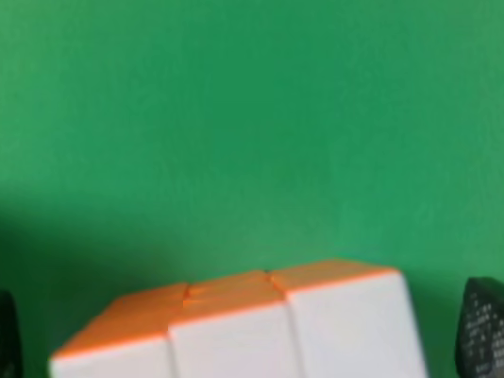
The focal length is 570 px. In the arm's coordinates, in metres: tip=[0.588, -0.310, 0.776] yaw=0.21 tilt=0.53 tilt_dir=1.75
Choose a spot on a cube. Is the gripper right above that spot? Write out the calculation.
Cube: pixel (260, 339)
Where the gripper would land: (233, 314)
Gap right in the image ≈ 0.003 m
Gap up in the image ≈ -0.002 m
Image right, in the arm's axes = (cos(yaw), sin(yaw)) = (cos(0.21), sin(0.21)) = (0.978, 0.208)
Image up, in the arm's axes = (-sin(yaw), cos(yaw)) = (-0.208, 0.978)
Move = gap right × image right + gap up × image up = 0.003 × (0.978, 0.208) + (-0.002) × (-0.208, 0.978) = (0.003, -0.001) m
New position = tip + move = (0.588, -0.310) + (0.003, -0.001) = (0.591, -0.311) m
Length of the move = √(0.003² + (-0.001)²) = 0.003 m
Lined up (within 0.02 m)? 0.003 < 0.02, so yes
